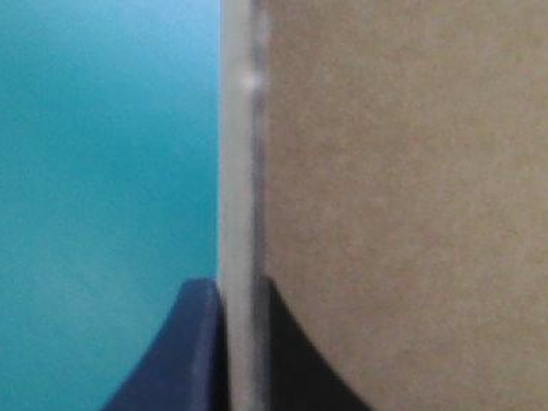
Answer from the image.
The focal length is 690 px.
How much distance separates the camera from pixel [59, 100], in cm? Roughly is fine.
36cm

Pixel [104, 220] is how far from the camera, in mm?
349mm

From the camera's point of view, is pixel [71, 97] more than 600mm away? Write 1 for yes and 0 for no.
0

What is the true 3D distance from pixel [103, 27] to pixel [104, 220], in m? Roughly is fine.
0.10m

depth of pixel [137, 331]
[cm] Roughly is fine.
34cm

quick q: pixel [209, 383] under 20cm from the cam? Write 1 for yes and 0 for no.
1

